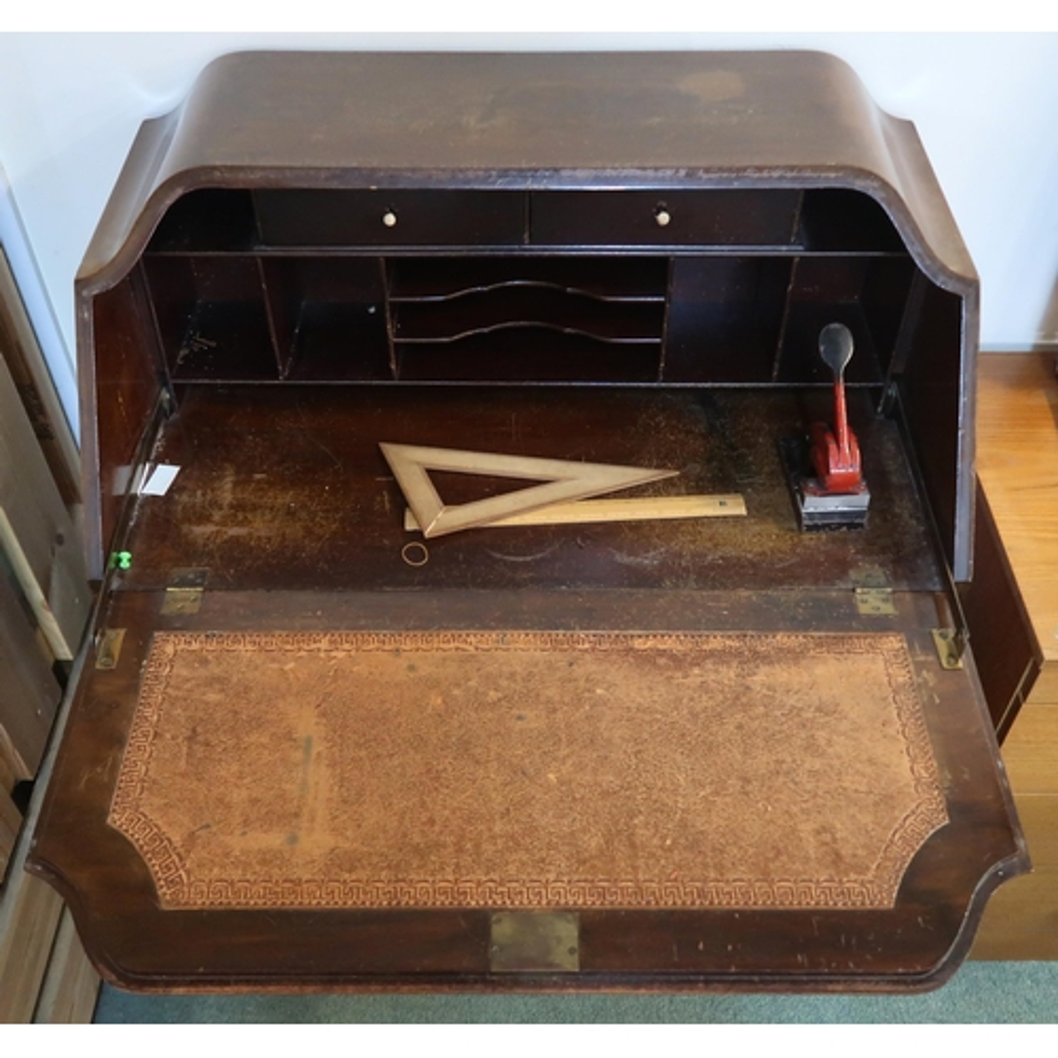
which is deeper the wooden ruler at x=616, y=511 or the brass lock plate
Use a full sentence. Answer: Between the wooden ruler at x=616, y=511 and the brass lock plate, the object deeper in the scene is the wooden ruler.
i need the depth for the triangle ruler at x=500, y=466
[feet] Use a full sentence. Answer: In camera coordinates, the triangle ruler at x=500, y=466 has a depth of 5.1 feet.
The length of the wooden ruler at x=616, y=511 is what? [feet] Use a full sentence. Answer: The real-world length of the wooden ruler at x=616, y=511 comes to approximately 1.0 feet.
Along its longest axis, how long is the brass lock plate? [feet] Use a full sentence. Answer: End to end, the brass lock plate spans about 0.2 feet.
